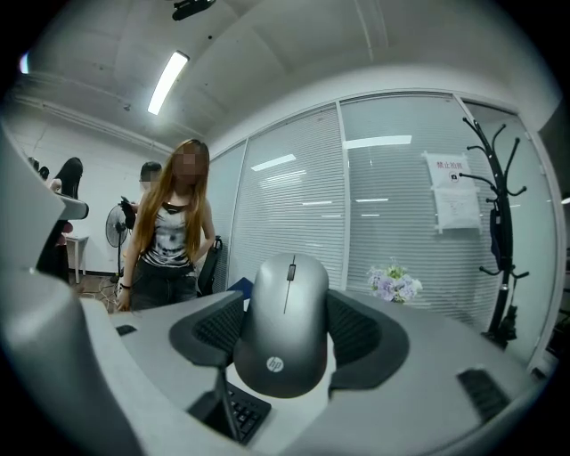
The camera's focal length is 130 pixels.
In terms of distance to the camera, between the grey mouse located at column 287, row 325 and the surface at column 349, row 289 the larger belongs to the surface at column 349, row 289.
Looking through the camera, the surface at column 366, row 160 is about 73 centimetres away.
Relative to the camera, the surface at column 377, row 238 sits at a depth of 67 centimetres.
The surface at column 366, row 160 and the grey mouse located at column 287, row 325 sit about 97 centimetres from each other.
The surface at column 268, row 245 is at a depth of 105 centimetres.
